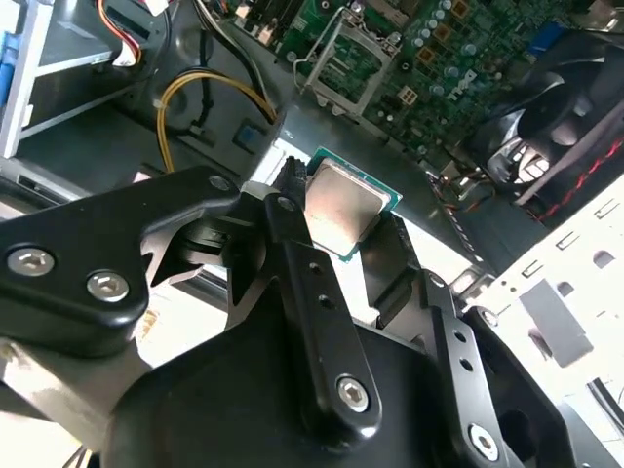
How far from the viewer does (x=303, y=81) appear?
0.292 meters

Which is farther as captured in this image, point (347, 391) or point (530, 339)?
point (530, 339)

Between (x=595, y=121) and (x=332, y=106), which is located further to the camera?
(x=332, y=106)

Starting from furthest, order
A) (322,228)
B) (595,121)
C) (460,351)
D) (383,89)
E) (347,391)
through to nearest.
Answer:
1. (383,89)
2. (595,121)
3. (322,228)
4. (460,351)
5. (347,391)

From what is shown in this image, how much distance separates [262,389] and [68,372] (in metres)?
0.031

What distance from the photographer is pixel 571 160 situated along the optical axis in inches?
7.22

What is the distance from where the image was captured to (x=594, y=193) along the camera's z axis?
0.596 feet

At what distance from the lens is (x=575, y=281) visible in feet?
1.330

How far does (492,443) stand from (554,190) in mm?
162

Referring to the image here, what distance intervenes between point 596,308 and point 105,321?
49.5 cm

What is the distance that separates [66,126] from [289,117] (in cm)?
15.9

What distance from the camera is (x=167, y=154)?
0.261 metres

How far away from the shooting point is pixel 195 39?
0.302 metres

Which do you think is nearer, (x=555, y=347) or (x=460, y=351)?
(x=460, y=351)

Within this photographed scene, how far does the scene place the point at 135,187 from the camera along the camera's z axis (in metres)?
0.091

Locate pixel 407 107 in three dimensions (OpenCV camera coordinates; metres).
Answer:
(0.078, -0.100, 0.312)

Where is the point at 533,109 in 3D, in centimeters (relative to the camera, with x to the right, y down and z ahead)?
(13.1, -7.1, 22.4)

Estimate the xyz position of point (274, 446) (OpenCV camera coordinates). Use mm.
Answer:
(-5, 33, 58)

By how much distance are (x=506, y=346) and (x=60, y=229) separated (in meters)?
0.115

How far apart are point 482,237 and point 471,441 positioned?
199 mm

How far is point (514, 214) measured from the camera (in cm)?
23.3

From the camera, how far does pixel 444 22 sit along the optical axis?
10.99 inches

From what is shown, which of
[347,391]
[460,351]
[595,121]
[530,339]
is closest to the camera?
[347,391]
